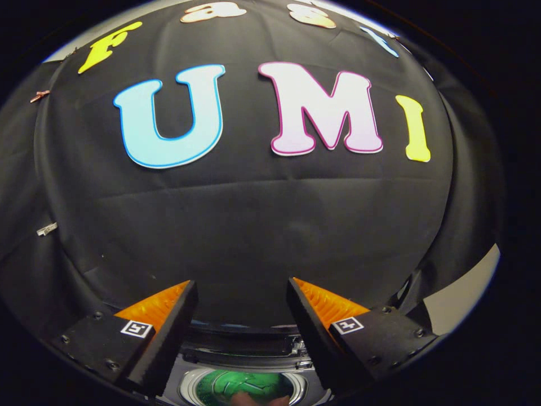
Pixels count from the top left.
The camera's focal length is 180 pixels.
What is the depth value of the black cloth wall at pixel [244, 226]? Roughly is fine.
Around 49 cm.
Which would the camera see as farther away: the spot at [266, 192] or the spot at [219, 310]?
The spot at [219, 310].
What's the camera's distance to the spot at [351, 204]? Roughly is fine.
Around 52 cm.
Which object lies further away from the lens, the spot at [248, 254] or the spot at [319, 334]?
The spot at [248, 254].
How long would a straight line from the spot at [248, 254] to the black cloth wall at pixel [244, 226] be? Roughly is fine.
Around 10 cm.
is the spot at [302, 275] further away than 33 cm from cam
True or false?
True.
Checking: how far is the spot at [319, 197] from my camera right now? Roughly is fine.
Around 50 cm.
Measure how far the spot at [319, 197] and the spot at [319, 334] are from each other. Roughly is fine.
Around 45 cm.
